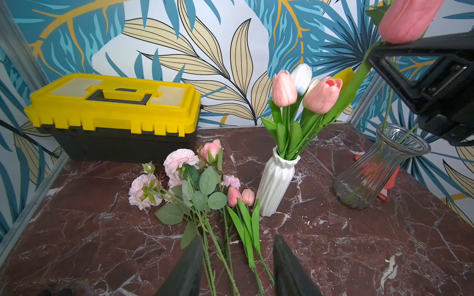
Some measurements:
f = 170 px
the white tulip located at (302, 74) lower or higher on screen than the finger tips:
Higher.
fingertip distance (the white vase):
25 centimetres.
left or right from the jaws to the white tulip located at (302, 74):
Right.
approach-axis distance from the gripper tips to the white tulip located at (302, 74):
20 centimetres.
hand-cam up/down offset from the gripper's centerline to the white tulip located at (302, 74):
7 centimetres up.
